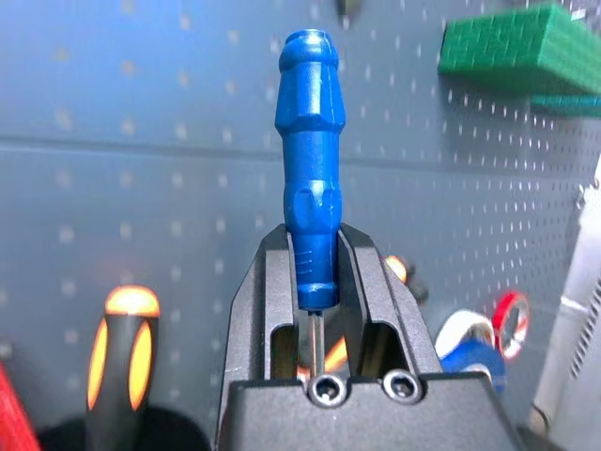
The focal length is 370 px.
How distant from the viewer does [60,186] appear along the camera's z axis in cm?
14.1

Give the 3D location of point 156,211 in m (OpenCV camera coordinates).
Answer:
(-0.063, -0.007, 0.161)

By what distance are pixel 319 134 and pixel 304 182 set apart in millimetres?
22

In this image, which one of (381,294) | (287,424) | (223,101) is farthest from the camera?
(223,101)

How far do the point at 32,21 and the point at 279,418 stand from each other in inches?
6.24

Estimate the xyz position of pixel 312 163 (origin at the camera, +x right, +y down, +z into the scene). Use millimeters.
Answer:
(5, -28, 163)

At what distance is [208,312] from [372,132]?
0.153 metres

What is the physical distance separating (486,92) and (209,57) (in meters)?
0.250

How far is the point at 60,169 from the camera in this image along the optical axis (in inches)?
5.55

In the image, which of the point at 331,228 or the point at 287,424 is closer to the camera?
the point at 287,424

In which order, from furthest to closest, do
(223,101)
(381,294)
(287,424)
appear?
(223,101) > (381,294) > (287,424)

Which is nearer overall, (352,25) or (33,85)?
(33,85)

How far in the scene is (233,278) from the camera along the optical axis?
188 mm

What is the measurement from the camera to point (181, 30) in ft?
0.533

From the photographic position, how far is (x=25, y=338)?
5.57 inches

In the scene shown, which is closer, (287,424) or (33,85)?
(287,424)

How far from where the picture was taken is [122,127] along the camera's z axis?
16.0 cm

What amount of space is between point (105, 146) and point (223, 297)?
0.087 meters

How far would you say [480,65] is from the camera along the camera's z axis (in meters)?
0.259

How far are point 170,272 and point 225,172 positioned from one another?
0.176 ft

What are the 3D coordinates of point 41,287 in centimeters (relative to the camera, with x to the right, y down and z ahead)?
(-10.0, 2.3, 14.2)

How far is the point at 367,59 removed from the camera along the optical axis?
0.226 meters

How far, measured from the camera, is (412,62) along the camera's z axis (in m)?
0.250
